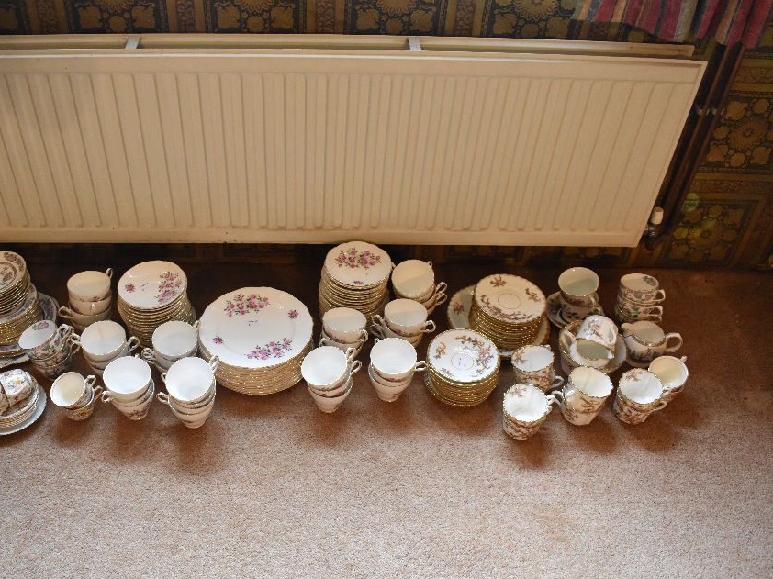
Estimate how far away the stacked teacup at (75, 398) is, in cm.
209.4
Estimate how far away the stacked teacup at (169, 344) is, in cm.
216.8
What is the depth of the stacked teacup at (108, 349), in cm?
218.6
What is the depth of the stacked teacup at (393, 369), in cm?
213.3
